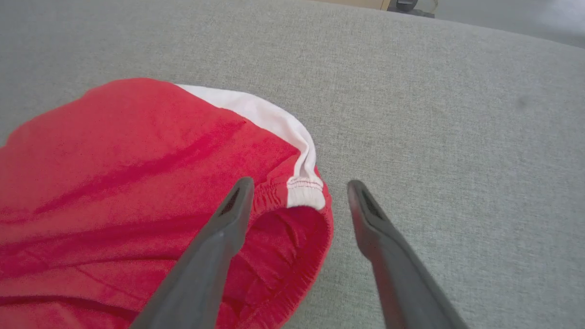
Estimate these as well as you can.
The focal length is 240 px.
Query: How far away from the viewer does point (556, 91) sit (centimeters)? Format: JSON
Result: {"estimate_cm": 20.6}
Query: Distance, point (493, 121) to point (556, 91) (centimeters)? Format: JSON
Result: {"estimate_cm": 8.3}
Query: How far off is point (493, 121) from whoever took this picture (centimeters)? Format: JSON
Result: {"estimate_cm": 19.2}
